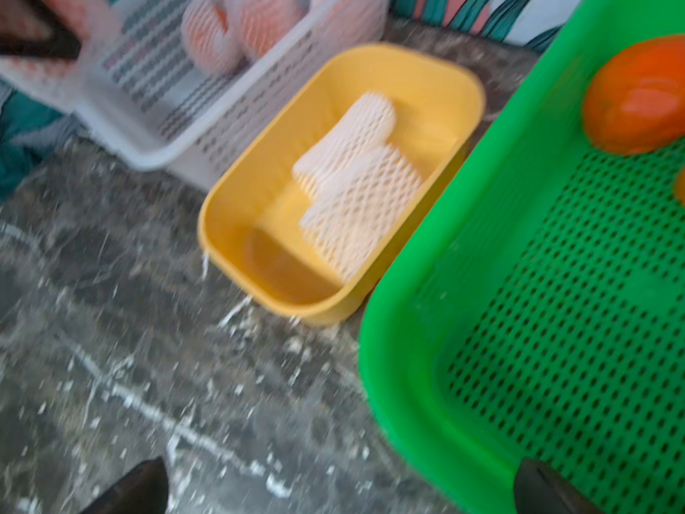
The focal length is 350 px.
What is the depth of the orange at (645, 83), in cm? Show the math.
True size ≈ 7.2 cm
Endpoints: (626, 48), (677, 139)
Size in pixels = √((677 - 626)² + (139 - 48)²) = 104 px
Depth = focal length · true size / size in pixels = 350 · 7.2 / 104 = 24.2 cm
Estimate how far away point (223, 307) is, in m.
0.341
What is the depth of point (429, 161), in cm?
34.4
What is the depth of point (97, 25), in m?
0.246
